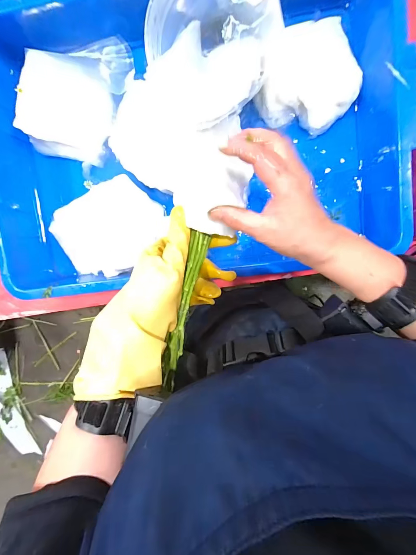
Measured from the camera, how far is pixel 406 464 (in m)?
0.13

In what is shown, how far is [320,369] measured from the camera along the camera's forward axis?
18.9 centimetres

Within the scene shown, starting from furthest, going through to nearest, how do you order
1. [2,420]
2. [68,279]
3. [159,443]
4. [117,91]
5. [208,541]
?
[2,420] → [68,279] → [117,91] → [159,443] → [208,541]

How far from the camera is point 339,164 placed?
460 mm

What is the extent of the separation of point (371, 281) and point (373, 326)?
5.8 centimetres

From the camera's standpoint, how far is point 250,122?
460 millimetres

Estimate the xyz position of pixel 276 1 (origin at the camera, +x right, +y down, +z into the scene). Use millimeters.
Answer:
(75, -301, 307)

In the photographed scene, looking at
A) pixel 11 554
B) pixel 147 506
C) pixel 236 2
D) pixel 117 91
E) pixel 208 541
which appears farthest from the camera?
pixel 117 91

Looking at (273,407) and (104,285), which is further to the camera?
(104,285)

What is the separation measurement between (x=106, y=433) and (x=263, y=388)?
0.18 m

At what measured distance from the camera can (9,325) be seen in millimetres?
1461

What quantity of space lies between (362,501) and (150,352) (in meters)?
0.21

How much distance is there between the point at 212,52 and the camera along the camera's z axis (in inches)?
17.07

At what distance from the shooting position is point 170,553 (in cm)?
13.2

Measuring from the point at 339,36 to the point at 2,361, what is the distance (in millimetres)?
1834

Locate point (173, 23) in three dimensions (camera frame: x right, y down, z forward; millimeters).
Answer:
(-46, -342, 380)

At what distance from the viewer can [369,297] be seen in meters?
0.27

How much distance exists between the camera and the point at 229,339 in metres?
0.32

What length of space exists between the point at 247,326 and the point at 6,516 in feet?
0.93

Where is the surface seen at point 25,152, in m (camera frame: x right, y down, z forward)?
(-0.312, -0.214, 0.482)

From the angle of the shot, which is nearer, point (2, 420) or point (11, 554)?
point (11, 554)

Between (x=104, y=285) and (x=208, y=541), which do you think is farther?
(x=104, y=285)

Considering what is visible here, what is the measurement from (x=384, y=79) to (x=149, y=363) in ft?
1.51
